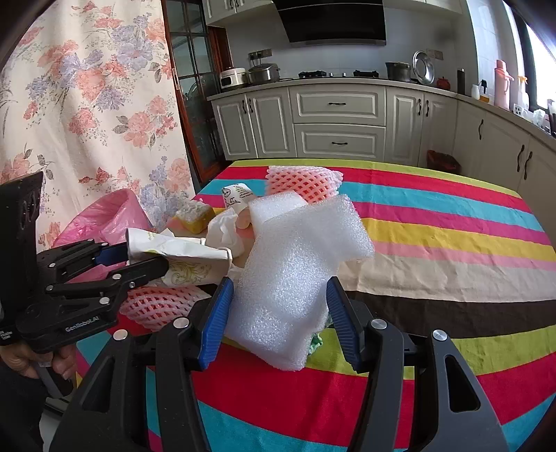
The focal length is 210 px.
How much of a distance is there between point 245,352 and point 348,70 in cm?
219.1

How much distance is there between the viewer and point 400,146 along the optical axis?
4.524ft

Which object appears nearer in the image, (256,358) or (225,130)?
(256,358)

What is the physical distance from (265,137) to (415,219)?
172.0 cm

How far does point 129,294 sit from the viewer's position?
0.546 feet

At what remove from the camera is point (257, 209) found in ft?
0.763

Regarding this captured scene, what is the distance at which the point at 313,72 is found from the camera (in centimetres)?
141.2

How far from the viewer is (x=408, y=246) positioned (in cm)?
24.3

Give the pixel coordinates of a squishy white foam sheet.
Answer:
(298, 264)

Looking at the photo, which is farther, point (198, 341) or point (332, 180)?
point (332, 180)

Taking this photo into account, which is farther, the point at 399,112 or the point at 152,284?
the point at 399,112

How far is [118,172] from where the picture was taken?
16.96 inches

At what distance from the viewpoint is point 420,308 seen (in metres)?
0.177

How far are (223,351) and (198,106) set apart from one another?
228.3cm

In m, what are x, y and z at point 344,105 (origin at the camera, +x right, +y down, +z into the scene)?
(0.490, -0.926, 1.357)

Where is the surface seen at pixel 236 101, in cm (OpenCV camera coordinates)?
(-37.1, -112.1, 161.1)

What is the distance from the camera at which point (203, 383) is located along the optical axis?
15.5cm

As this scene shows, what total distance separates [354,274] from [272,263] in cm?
14.4
